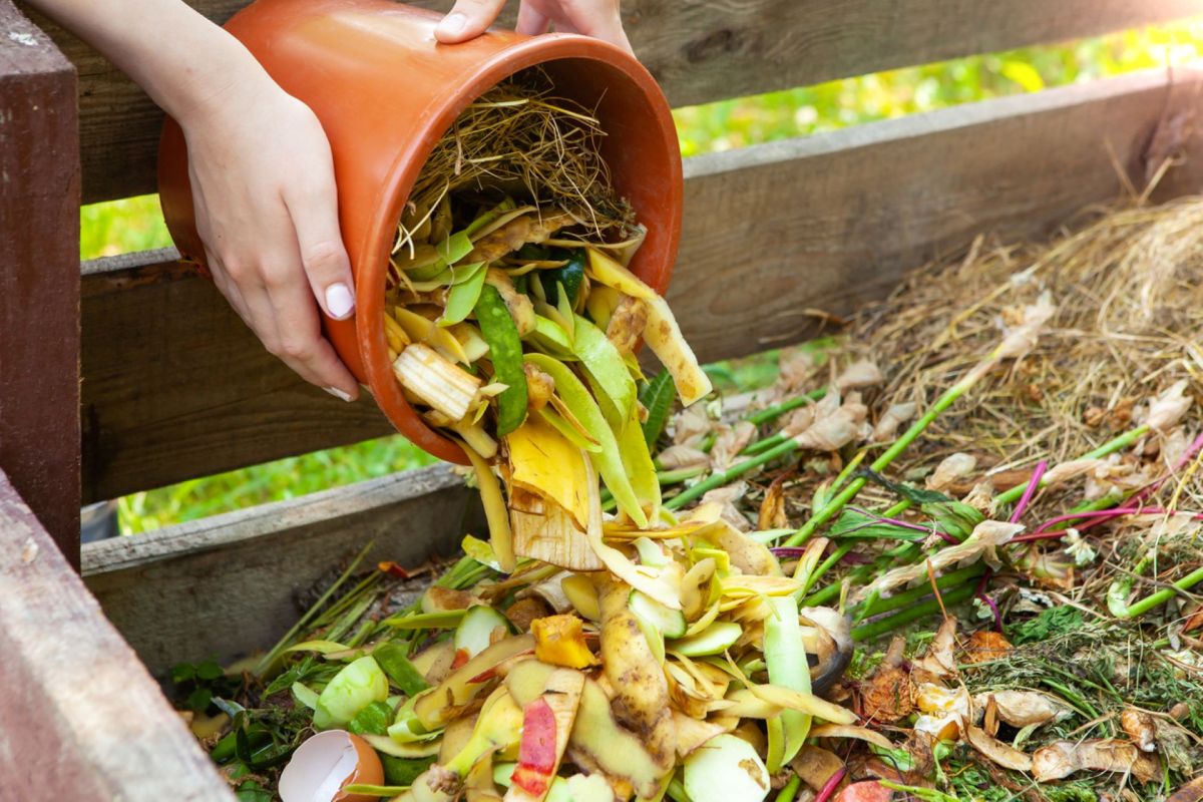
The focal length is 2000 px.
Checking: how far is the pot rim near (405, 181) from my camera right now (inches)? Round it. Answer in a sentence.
The distance between the lens and the pot rim near (405, 181) is 42 in.
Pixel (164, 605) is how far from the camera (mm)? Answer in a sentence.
Measured from the camera, pixel (164, 605) is 1391 mm away.
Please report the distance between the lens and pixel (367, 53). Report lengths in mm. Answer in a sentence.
Pixel (367, 53) is at a depth of 1123 mm.
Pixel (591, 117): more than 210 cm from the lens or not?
No
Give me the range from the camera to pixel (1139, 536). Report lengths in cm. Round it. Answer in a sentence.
Measured from the camera, pixel (1139, 536) is 132 cm away.
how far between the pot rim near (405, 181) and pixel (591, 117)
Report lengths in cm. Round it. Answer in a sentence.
The vector from the pot rim near (405, 181) to pixel (591, 117) has a length of 18 cm.
